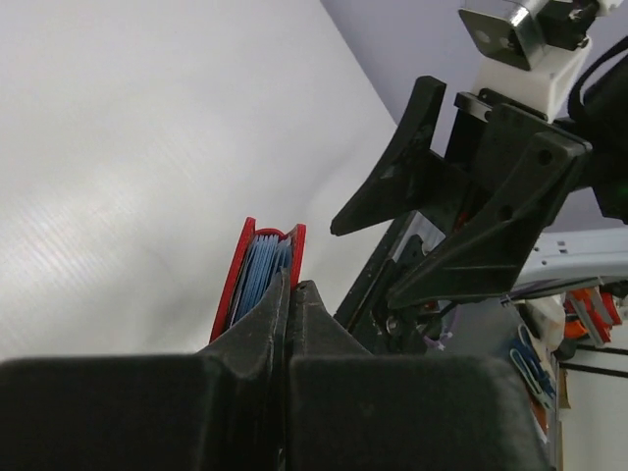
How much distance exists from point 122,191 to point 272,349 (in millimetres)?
290

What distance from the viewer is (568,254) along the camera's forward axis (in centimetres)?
44.9

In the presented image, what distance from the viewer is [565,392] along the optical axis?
2276mm

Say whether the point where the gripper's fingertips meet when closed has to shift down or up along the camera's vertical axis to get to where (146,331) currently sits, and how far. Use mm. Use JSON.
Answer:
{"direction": "down", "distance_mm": 52}

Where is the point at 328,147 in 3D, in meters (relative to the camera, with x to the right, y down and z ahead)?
(0.017, -0.132, 0.549)

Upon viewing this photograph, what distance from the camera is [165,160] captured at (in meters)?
0.36

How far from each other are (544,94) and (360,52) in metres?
0.58

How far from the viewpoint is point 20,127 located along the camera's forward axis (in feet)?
0.92

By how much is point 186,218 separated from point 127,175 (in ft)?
0.20

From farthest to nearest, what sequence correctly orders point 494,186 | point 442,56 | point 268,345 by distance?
point 442,56 → point 494,186 → point 268,345

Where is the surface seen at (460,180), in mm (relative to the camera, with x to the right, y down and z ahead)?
(97, -40, 258)

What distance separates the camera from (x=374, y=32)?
0.69m

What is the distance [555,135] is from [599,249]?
1.089 ft

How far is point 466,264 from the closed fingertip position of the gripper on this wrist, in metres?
0.12

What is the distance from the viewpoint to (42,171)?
0.28 meters

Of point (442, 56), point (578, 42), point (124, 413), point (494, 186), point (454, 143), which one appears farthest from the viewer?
point (442, 56)

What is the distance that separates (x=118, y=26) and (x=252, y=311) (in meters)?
0.39

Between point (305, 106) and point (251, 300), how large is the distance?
0.45 metres

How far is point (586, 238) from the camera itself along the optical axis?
1.490ft

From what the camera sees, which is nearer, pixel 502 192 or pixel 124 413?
pixel 124 413

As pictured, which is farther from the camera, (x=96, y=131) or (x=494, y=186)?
(x=96, y=131)

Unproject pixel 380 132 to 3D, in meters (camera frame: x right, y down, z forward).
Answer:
(0.112, -0.188, 0.674)

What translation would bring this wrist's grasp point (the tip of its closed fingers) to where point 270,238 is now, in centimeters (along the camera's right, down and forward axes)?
(-1.2, -1.9, 0.7)

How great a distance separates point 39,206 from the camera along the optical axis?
10.70 inches

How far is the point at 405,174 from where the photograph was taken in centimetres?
27.4

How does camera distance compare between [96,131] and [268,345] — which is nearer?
[268,345]

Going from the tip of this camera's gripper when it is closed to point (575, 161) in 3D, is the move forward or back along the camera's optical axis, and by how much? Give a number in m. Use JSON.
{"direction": "forward", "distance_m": 0.034}
